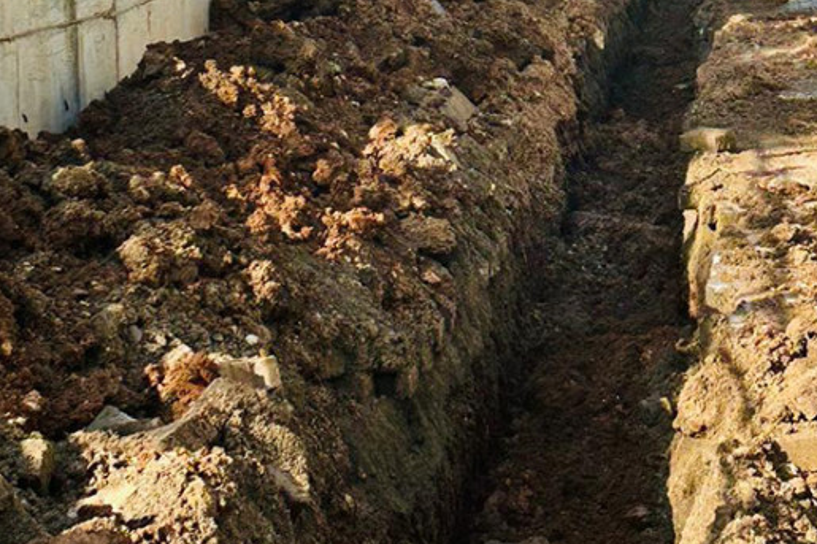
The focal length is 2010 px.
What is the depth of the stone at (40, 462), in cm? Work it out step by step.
Endpoints: (37, 433), (40, 491)
Actual size ≈ 13.9 cm
Apparent size = √((40 - 37)² + (491 - 433)²) = 58 px
Distance = focal length · actual size / apparent size = 2010 · 13.9 / 58 = 481.7 cm
